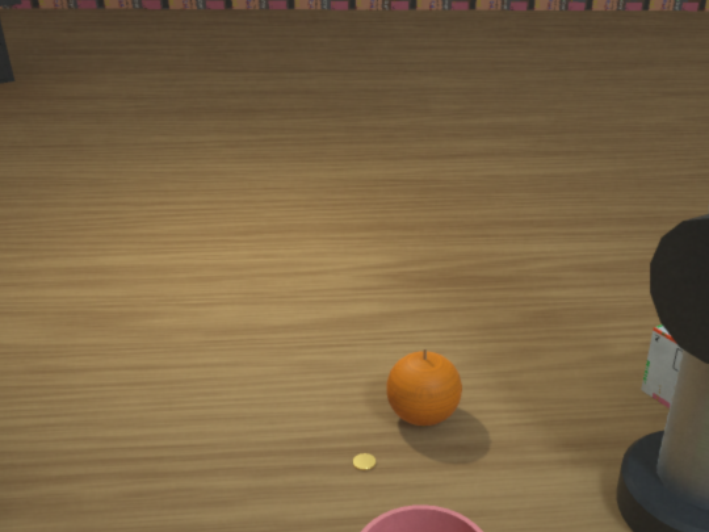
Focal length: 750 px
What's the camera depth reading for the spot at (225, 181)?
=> about 117.5 centimetres
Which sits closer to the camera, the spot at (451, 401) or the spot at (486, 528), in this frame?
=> the spot at (486, 528)
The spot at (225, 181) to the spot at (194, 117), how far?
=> about 37.7 centimetres
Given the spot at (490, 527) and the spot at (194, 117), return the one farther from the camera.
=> the spot at (194, 117)
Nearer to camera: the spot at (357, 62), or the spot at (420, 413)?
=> the spot at (420, 413)
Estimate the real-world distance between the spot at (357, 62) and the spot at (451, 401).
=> about 149.3 centimetres
